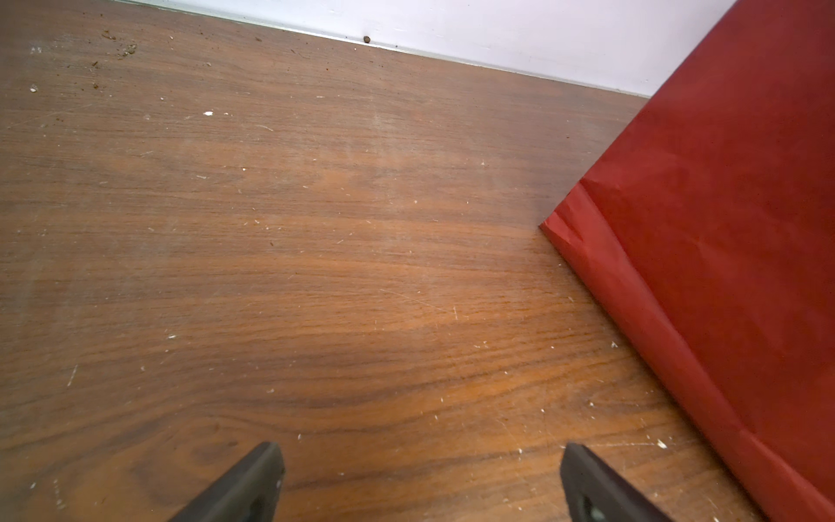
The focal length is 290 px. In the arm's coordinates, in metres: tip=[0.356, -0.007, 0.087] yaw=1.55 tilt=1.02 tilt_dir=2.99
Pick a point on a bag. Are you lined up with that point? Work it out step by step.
Bag: at (696, 252)
Where the gripper would land if lowered vertically: (390, 444)
Offset right in the picture ≈ 0.157 m
Offset up in the picture ≈ 0.085 m
Picture right, in the arm's axes = (cos(yaw), sin(yaw)) = (cos(1.55), sin(1.55)) = (0.021, 1.000)
Picture up, in the arm's axes = (-sin(yaw), cos(yaw)) = (-1.000, 0.021)
Move = offset right × picture right + offset up × picture up = 0.157 × (0.021, 1.000) + 0.085 × (-1.000, 0.021) = (-0.082, 0.159) m
New position = tip + move = (0.356, -0.007) + (-0.082, 0.159) = (0.274, 0.152) m
Length of the move = √((-0.082)² + 0.159²) = 0.179 m
Lined up (within 0.02 m)? 0.179 ≥ 0.02, so no
